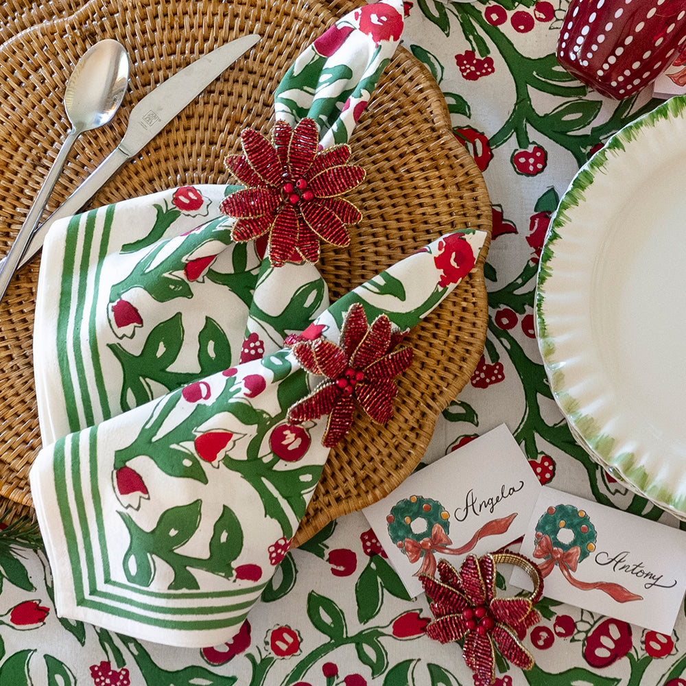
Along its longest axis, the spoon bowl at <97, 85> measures 54 mm.
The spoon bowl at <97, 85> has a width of 32 mm.
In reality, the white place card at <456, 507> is 97 mm wide.
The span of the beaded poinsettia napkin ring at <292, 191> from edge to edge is 75 mm.
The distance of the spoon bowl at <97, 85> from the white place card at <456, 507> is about 316 mm.
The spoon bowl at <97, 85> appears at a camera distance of 535 mm.
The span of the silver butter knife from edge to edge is 20 mm.
